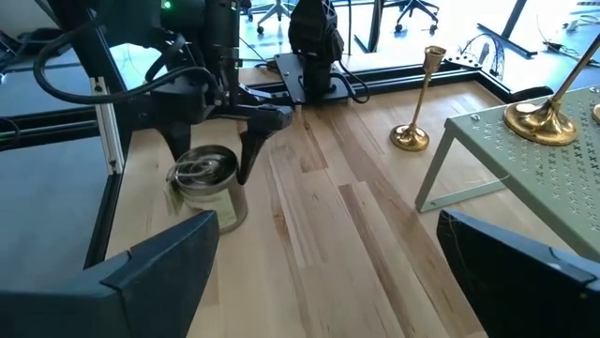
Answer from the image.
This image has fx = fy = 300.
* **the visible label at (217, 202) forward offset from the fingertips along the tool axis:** 22.4 cm
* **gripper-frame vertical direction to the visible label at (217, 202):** down
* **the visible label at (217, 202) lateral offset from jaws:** left by 11.5 cm
